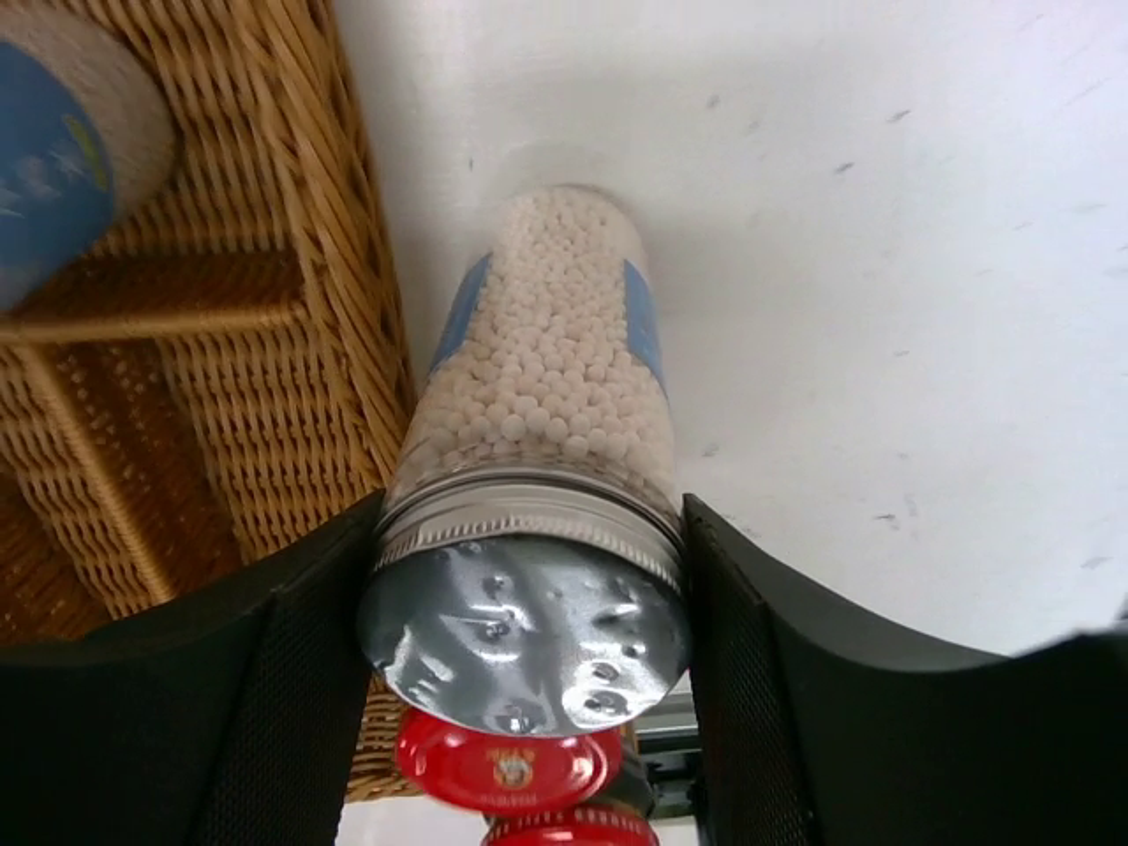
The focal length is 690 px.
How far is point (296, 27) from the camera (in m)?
0.154
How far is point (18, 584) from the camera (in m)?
0.296
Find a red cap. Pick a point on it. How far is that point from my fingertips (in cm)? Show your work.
Where the fingertips would meet: at (534, 510), depth: about 14.9 cm
Red cap: at (490, 774), depth: about 20.1 cm
Forward = object depth - fingertip depth = 20.1 - 14.9 = 5.2 cm
Right of the fingertips: about -1.5 cm
Down from the fingertips: about 8.4 cm
Straight-line distance = sqrt(forward^2 + right^2 + down^2) = sqrt(5.2^2 + (-1.5)^2 + 8.4^2) = 10.0 cm
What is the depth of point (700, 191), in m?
0.237
